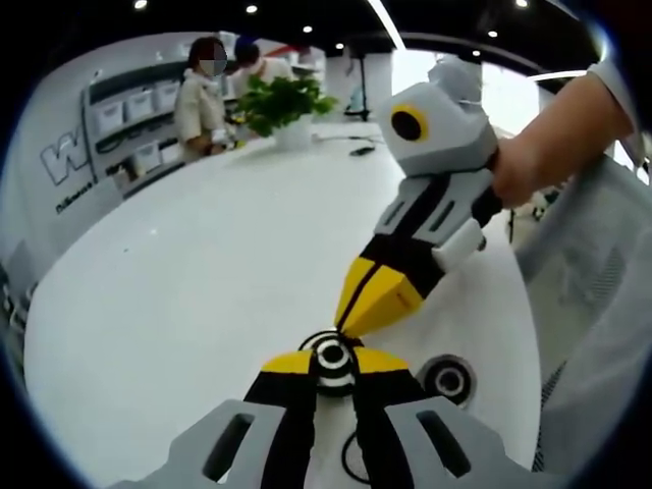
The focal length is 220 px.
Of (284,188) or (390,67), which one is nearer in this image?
(284,188)

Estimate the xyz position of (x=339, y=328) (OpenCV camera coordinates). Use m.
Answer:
(0.005, 0.047, 0.124)

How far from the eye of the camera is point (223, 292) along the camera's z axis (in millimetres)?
190

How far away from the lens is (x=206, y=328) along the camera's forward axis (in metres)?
0.16

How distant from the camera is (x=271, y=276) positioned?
20.6cm

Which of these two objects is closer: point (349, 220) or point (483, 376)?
point (483, 376)

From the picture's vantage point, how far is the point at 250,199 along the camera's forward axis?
0.37 metres

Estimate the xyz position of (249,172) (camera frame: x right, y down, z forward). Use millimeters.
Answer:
(-219, -206, 522)

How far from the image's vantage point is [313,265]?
216mm

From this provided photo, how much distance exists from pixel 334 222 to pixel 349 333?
0.18 meters

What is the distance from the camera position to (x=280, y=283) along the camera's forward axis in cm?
19.7

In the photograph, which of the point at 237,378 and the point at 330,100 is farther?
the point at 330,100

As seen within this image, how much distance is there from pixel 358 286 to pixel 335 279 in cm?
7.1

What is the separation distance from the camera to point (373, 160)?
524 mm

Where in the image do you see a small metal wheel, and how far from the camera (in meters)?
(333, 357), 0.117 meters

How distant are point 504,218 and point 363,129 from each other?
1.01 meters

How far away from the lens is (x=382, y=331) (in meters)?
0.15

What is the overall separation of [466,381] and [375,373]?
6.8 centimetres
